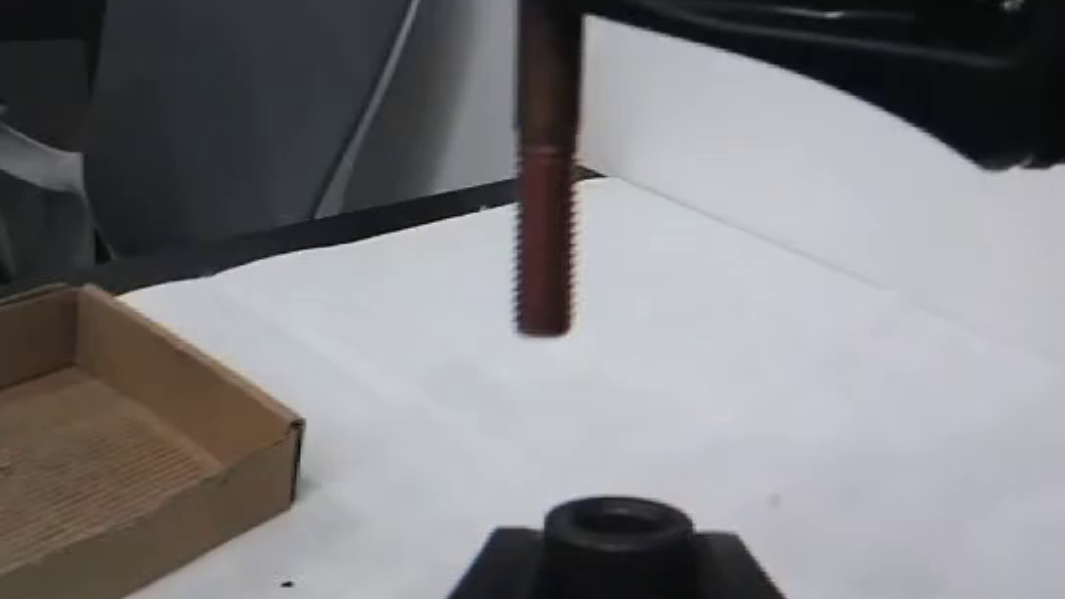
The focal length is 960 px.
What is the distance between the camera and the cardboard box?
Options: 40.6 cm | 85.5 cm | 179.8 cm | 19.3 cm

40.6 cm

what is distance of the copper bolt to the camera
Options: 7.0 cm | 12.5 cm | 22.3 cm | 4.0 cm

12.5 cm

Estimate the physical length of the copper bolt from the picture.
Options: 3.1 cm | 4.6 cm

4.6 cm

